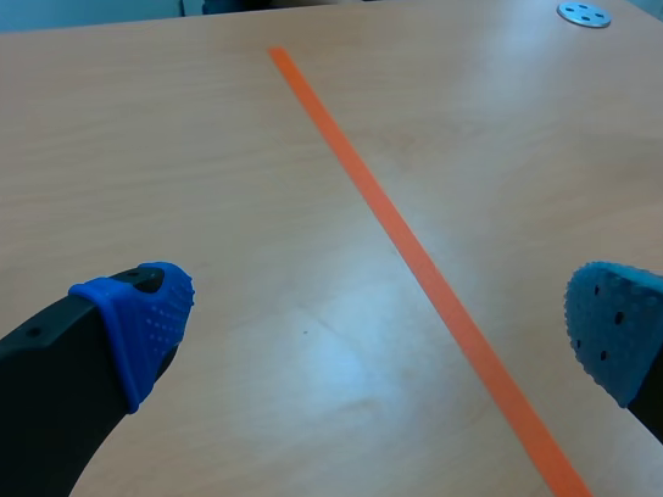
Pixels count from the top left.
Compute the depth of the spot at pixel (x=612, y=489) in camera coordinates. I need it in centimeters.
25.9 centimeters
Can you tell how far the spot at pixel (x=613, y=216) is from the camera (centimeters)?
41.2 centimeters
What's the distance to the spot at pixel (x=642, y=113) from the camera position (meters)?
0.533 meters
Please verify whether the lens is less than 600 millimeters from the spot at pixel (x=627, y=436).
yes
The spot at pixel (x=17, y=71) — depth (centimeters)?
46.6 centimeters
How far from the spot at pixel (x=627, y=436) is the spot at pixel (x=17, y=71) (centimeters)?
58.7 centimeters
